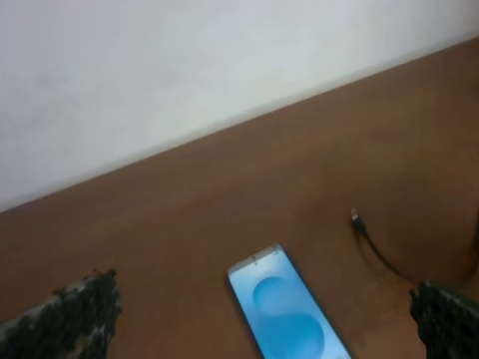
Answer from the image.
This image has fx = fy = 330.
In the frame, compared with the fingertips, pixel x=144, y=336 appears lower.
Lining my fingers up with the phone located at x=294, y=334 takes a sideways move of 0.9 inches to the right.
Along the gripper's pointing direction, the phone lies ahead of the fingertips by 6.1 inches.
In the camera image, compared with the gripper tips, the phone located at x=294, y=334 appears lower.
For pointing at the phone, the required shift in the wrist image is down.
